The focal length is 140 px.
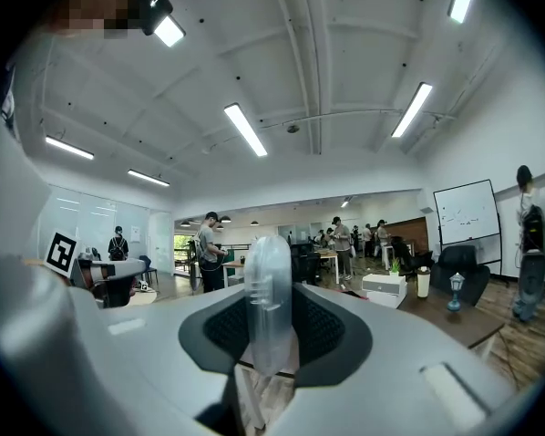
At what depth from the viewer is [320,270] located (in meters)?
4.306

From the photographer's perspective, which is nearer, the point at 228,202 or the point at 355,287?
the point at 355,287

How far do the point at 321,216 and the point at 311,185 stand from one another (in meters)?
2.503

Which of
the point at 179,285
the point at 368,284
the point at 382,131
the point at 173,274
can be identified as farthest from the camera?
the point at 173,274

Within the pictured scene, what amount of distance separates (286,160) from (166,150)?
136.91 inches

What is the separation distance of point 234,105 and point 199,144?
219.6cm

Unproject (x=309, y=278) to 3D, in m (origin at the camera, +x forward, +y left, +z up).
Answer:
(1.756, -0.500, -0.833)

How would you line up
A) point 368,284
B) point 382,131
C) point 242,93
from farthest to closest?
point 382,131, point 242,93, point 368,284

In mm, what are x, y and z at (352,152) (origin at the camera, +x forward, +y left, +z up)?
(3120, -2090, 1735)

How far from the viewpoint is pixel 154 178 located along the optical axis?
320.8cm

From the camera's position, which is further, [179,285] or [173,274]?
[173,274]

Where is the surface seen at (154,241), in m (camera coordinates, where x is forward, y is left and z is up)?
(4.818, 4.988, -0.966)

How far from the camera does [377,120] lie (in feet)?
6.920

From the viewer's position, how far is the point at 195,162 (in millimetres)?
3970

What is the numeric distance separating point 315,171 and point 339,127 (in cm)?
122.1

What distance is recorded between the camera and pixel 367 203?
5004 mm

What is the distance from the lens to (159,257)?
4.669m

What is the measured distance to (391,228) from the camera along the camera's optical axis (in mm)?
4306

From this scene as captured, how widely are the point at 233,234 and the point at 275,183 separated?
3.485m

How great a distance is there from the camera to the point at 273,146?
3.379 meters

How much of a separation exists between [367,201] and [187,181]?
288.71 inches

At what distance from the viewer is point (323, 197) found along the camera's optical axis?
3.235 meters

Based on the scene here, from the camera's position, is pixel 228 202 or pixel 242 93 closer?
pixel 242 93
